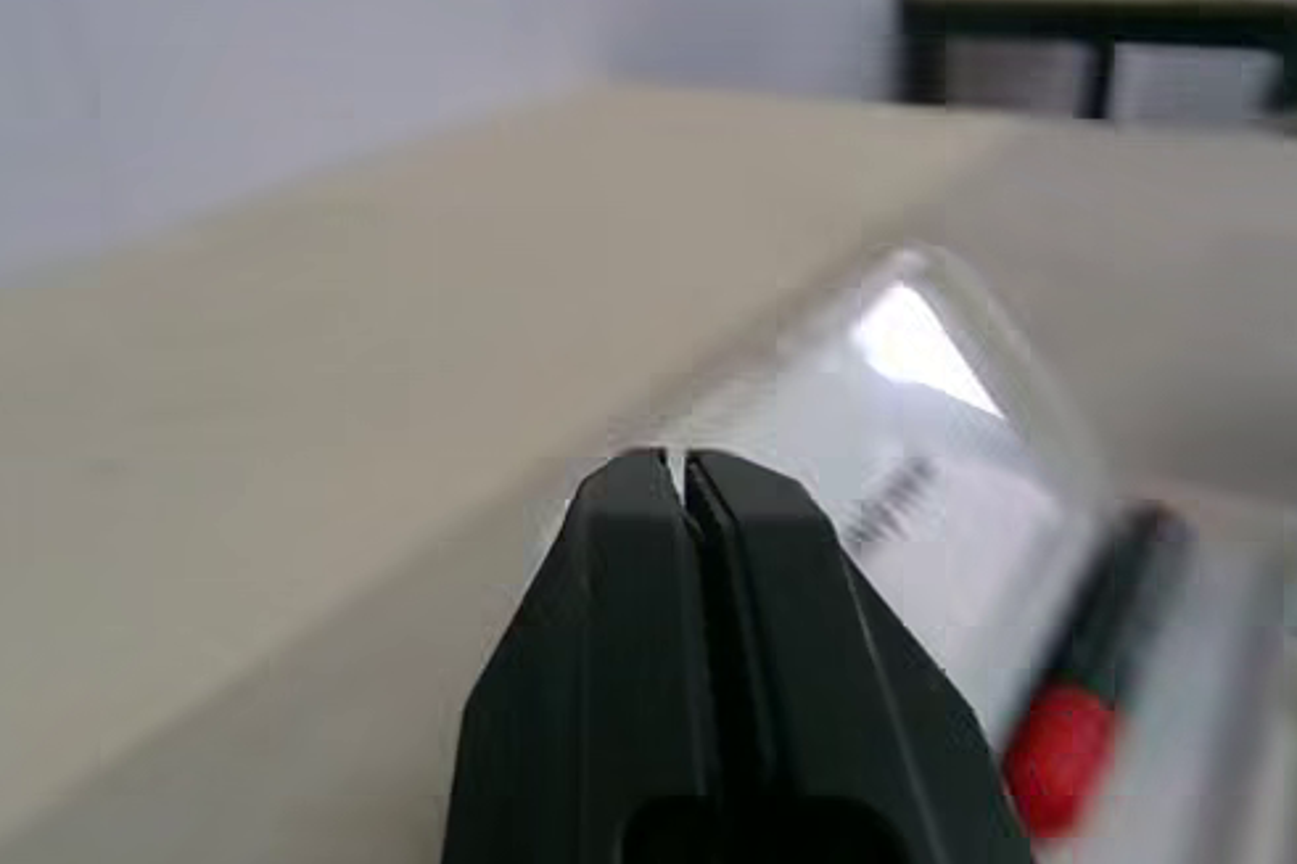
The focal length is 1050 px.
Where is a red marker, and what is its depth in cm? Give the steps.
Location: (1057, 759)
Endpoints: (1058, 653), (1130, 686)
Apparent span = √((1130 − 1058)² + (686 − 653)²) = 79 px
True span ≈ 1.7 cm
Depth = focal length × true span / apparent span = 1050 × 1.7 / 79 = 22.6 cm
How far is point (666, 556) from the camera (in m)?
0.071
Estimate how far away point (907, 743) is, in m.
0.061
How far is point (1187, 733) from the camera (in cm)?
22.8
